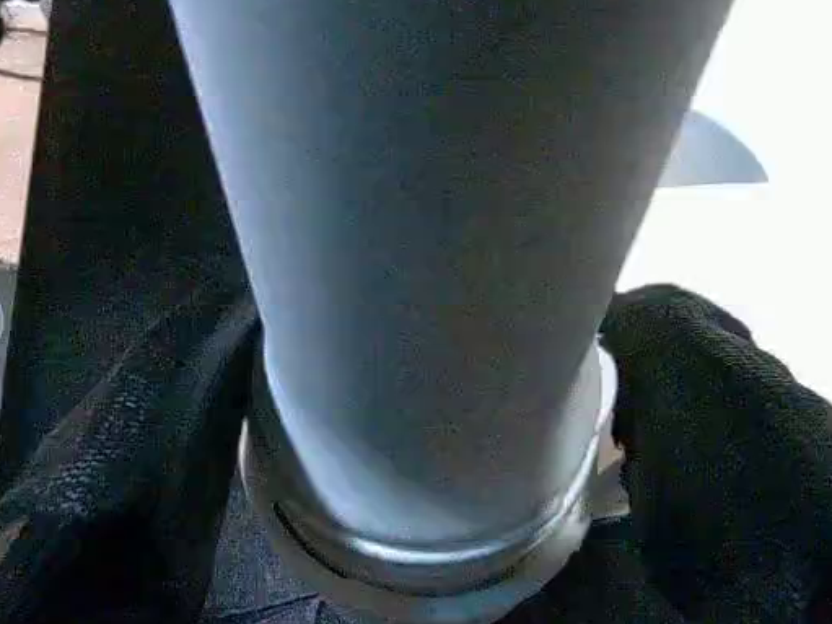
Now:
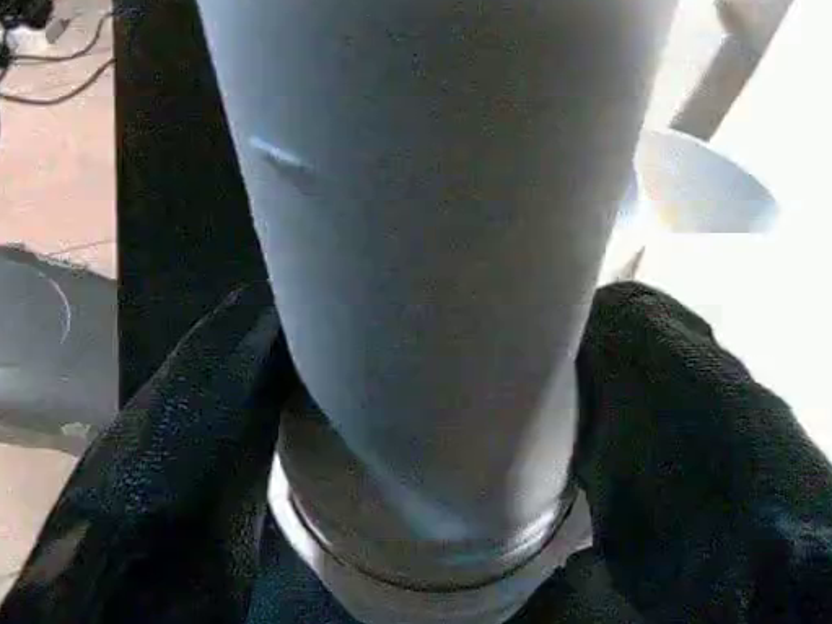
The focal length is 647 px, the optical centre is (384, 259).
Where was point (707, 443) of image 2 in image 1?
on the gripper
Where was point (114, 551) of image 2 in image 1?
on the gripper
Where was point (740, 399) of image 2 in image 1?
on the gripper
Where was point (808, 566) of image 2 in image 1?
on the gripper
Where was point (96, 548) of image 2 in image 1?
on the gripper
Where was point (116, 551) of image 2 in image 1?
on the gripper
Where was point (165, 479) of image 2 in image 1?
on the gripper
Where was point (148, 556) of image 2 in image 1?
on the gripper
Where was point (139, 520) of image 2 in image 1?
on the gripper
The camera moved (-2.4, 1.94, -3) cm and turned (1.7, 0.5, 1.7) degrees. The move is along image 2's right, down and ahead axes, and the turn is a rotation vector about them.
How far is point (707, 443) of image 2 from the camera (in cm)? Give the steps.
In image 1: it moves with the camera, so can't triangulate
Depth by eye ≈ 6.9 cm
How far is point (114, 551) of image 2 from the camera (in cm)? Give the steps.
In image 1: it moves with the camera, so can't triangulate
Depth by eye ≈ 5.8 cm
